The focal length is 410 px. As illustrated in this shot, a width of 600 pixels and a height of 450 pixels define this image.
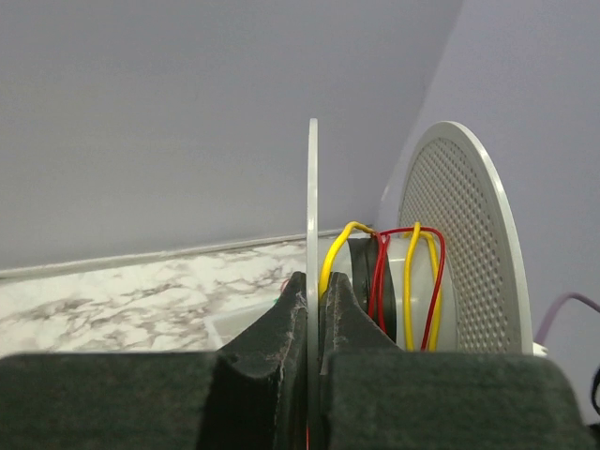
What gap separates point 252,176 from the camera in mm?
839

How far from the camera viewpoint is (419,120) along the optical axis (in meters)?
0.96

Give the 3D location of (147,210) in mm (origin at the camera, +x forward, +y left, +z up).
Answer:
(773, 276, 26)

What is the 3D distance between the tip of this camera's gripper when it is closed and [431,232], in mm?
64

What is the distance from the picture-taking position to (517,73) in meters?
0.74

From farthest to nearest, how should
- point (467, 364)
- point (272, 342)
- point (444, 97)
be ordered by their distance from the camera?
1. point (444, 97)
2. point (272, 342)
3. point (467, 364)

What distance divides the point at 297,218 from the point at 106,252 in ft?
1.33

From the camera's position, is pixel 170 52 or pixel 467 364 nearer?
pixel 467 364

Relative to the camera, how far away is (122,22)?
1.882 feet

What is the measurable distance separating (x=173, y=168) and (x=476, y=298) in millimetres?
679

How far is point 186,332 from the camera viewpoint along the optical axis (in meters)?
0.69

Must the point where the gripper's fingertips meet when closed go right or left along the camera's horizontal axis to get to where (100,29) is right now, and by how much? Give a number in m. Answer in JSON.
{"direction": "left", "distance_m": 0.271}

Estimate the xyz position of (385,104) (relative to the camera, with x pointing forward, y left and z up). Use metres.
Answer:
(0.890, -0.192, 0.268)

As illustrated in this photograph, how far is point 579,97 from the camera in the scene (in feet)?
2.13

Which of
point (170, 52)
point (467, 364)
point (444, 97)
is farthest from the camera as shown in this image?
point (444, 97)

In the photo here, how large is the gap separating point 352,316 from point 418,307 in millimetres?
78

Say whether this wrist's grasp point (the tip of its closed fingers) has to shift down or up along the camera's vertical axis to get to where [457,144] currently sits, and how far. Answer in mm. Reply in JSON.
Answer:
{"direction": "up", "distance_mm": 55}

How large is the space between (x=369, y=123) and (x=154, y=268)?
1.776ft

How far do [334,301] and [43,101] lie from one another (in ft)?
2.06

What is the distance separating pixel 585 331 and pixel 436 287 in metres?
0.71

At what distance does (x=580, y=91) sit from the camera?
25.50 inches

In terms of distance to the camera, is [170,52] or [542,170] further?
[542,170]

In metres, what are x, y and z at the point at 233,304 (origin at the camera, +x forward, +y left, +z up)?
(0.764, 0.119, -0.146)

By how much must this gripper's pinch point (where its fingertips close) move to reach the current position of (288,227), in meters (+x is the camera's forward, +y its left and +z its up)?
(0.833, 0.034, 0.015)

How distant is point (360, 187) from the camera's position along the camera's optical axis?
1023 millimetres

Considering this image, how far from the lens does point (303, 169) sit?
892 millimetres
